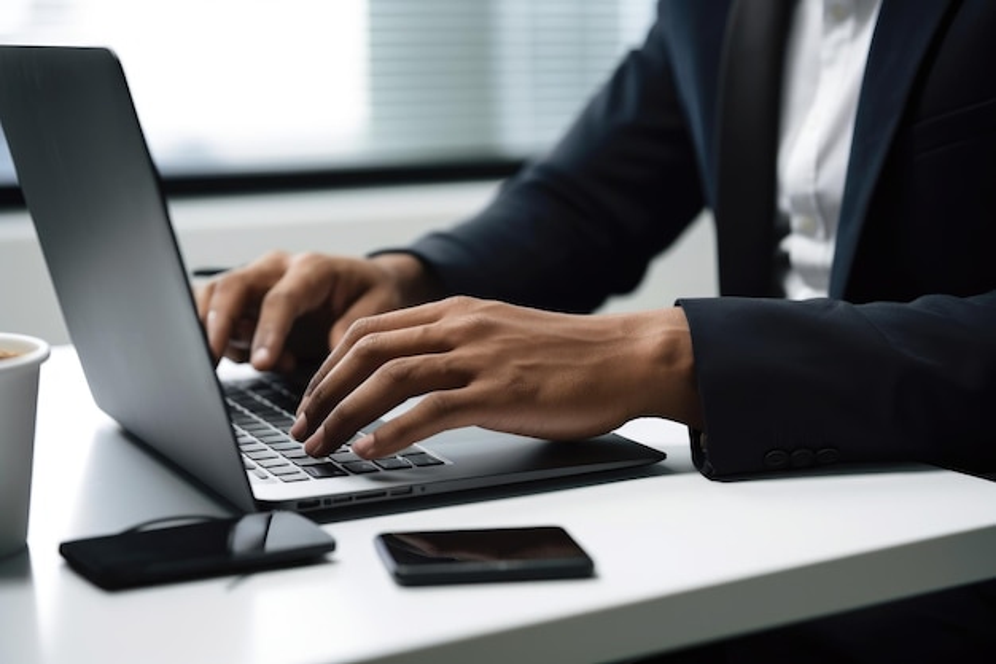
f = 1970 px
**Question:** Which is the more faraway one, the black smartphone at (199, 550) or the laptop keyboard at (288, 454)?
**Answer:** the laptop keyboard

